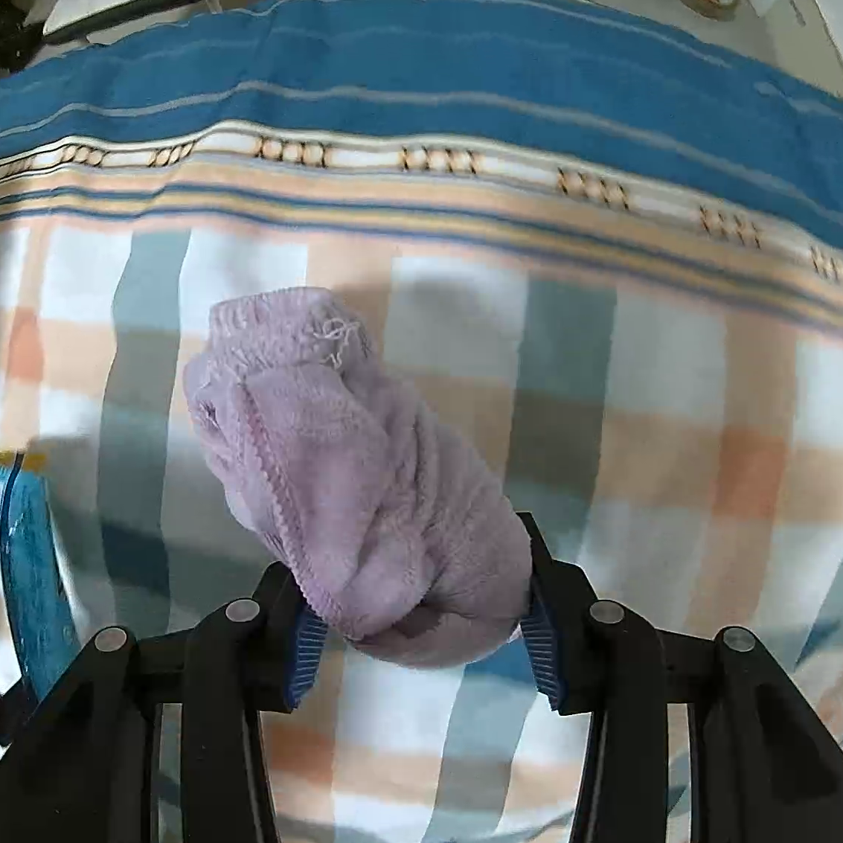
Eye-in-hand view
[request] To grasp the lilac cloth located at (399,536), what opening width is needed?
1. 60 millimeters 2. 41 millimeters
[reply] 2
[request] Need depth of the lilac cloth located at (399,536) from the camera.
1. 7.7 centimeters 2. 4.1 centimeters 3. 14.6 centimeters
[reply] 1
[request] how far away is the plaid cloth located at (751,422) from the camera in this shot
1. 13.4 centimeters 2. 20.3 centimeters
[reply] 1
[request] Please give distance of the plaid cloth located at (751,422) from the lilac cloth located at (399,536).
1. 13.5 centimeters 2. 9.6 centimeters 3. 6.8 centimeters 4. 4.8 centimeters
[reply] 1
